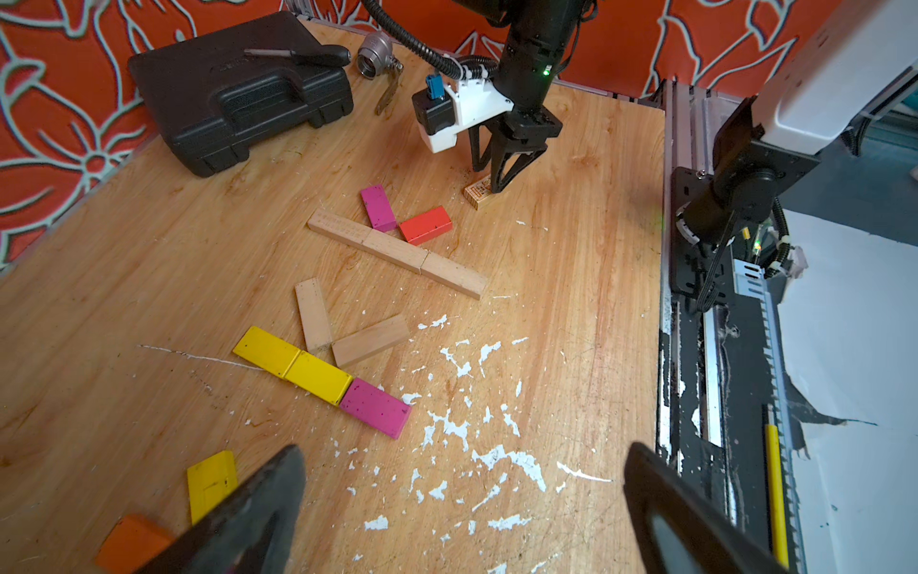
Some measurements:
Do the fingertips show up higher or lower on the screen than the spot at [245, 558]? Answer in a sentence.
In the picture, the fingertips appear higher than the spot at [245, 558].

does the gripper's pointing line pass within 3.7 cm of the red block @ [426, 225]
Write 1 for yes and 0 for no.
0

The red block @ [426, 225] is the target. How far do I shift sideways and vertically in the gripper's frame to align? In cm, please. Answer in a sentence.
To line the gripper up with the red block @ [426, 225] in its own frame, it should move 4.7 cm left and 3.7 cm down.

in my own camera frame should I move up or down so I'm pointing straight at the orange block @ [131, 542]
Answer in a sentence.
In the gripper's camera frame, the direction toward the orange block @ [131, 542] is down.

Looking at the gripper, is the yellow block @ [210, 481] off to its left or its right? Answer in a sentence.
Measured against the claw, the yellow block @ [210, 481] lies left.

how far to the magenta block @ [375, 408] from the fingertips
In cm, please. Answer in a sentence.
From the fingertips, the distance to the magenta block @ [375, 408] comes to 22.7 cm.

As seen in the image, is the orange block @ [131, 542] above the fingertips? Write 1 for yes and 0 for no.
0.

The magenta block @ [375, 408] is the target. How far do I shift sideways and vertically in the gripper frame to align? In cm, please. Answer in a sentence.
To line the gripper up with the magenta block @ [375, 408] in its own frame, it should move 8.2 cm left and 14.7 cm down.

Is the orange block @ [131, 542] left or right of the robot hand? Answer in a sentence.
To line up with the orange block @ [131, 542], the gripper must shift left.

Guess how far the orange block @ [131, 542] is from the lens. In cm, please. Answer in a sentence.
The depth of the orange block @ [131, 542] is 24.8 cm.

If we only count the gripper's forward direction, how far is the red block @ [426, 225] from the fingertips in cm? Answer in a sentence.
The along-axis distance from the fingertips to the red block @ [426, 225] works out to 31.7 cm.

